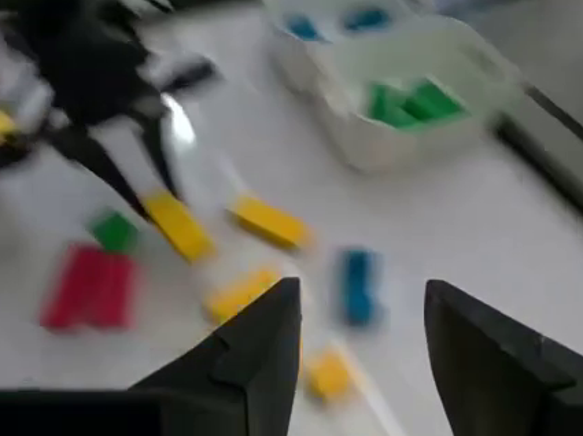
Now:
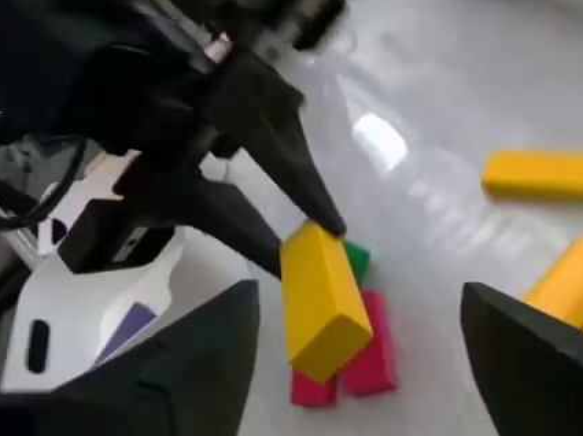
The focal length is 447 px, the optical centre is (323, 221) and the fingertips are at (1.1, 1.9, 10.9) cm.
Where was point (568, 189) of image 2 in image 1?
[273, 234]
